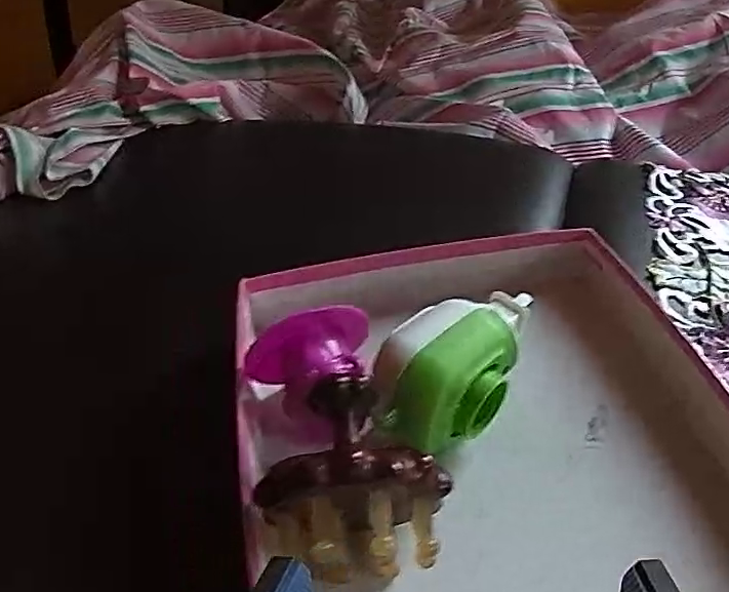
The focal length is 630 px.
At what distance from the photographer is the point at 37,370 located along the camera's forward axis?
333mm

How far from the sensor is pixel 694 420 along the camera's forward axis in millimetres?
242

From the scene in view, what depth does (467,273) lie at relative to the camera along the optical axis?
0.33m

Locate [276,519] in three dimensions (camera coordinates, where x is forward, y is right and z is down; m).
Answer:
(0.190, -0.029, 0.069)

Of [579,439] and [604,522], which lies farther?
[579,439]

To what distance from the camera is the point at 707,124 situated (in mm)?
634

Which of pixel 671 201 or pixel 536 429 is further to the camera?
pixel 671 201

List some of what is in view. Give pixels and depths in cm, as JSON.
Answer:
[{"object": "dark table", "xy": [8, 352], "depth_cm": 35.0}, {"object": "striped bedsheet", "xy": [470, 75], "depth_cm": 68.6}, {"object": "pink-rimmed white tray", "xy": [726, 403], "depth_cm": 22.4}]

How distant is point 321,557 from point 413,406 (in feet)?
0.22

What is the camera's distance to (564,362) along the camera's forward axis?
290 millimetres

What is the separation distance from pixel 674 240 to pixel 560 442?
8.14 inches

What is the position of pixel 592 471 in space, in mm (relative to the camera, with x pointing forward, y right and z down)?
(237, 92, 70)

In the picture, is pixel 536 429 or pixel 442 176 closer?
pixel 536 429

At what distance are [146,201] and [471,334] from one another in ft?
1.15

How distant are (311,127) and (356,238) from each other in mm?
217

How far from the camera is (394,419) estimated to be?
0.23m

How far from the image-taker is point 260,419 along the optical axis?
0.906 feet

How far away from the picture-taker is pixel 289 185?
0.49 m
